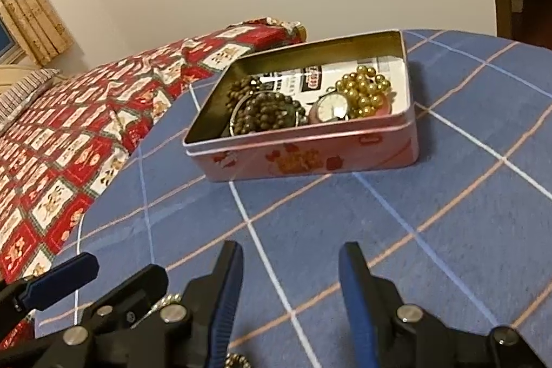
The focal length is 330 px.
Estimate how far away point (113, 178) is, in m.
0.37
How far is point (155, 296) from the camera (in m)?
0.14
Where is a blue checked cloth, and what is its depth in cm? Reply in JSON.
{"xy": [542, 212], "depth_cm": 16.3}
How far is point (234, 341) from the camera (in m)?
0.18
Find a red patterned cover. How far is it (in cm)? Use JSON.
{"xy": [28, 187], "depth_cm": 48.8}
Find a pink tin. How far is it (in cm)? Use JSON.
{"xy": [374, 141], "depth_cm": 22.7}
